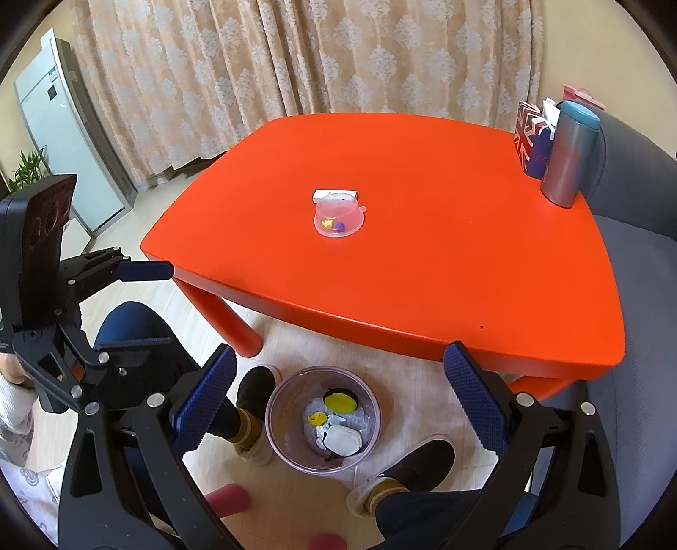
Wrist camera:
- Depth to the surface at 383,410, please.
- 58.5 cm
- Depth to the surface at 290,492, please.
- 47.1 cm
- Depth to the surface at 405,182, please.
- 34.6 cm
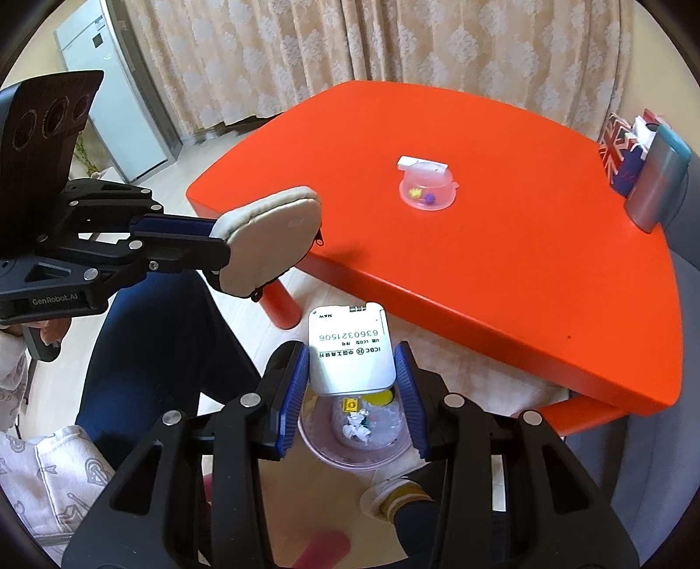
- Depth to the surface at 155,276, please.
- 24.5 cm
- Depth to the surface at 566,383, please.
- 16.9 cm
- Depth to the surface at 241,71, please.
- 108.3 cm
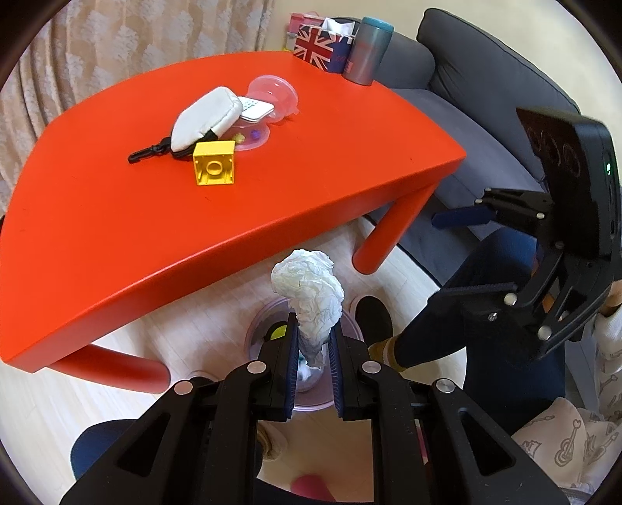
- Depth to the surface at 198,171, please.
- 16.3 cm
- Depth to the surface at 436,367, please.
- 64.2 cm
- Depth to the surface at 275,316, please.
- 47.4 cm
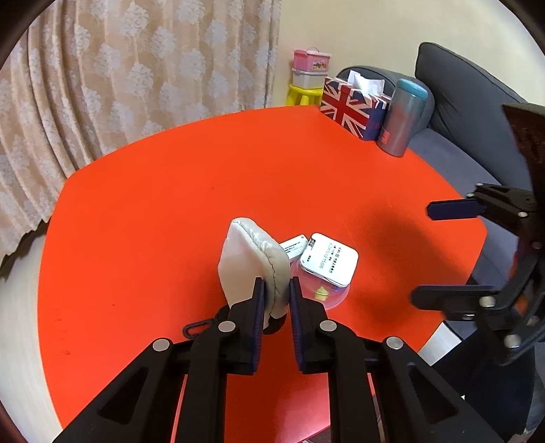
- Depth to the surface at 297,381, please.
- 13.7 cm
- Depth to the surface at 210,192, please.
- 27.1 cm
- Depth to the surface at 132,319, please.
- 15.7 cm
